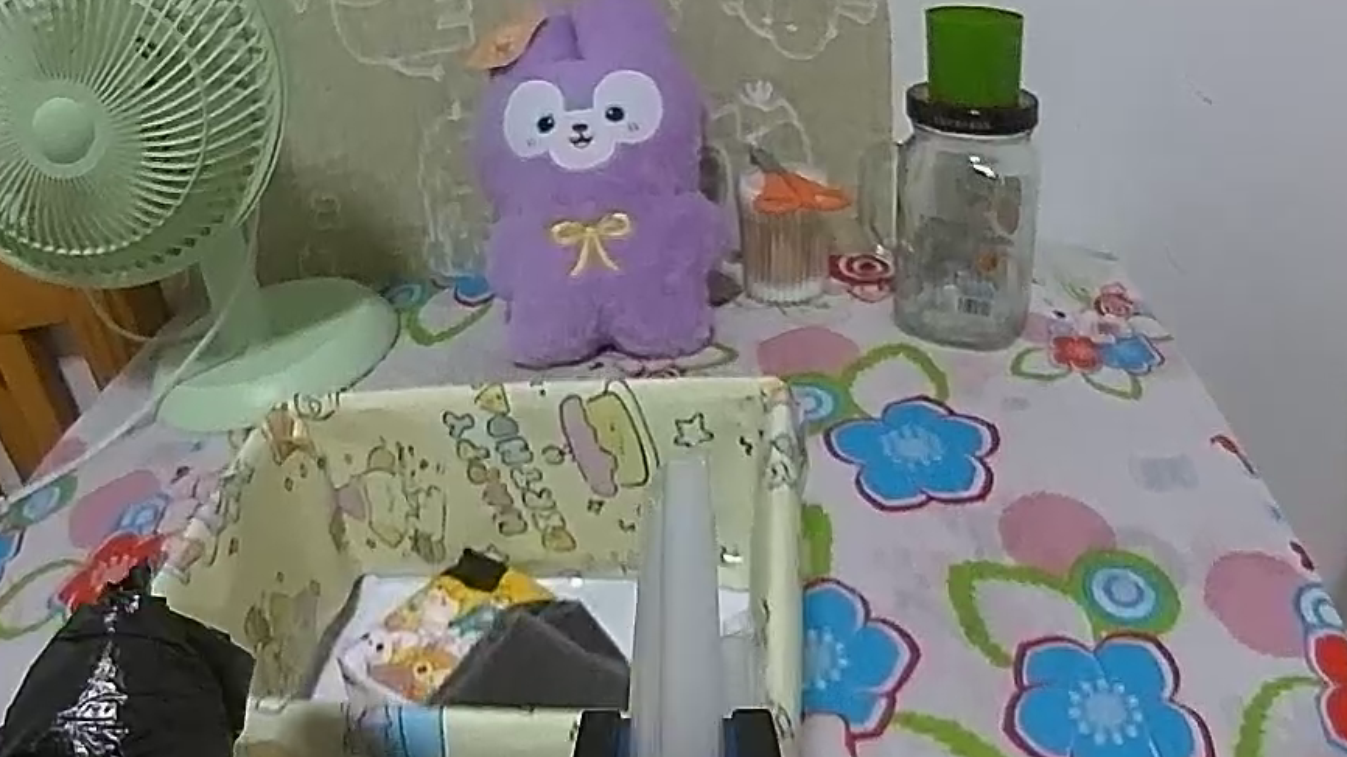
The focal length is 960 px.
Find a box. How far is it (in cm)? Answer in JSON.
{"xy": [344, 490], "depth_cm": 36.7}
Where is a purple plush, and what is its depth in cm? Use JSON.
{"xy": [585, 146], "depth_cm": 50.1}
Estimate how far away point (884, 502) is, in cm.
42.1
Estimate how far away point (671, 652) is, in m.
0.135
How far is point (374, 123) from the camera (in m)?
0.597
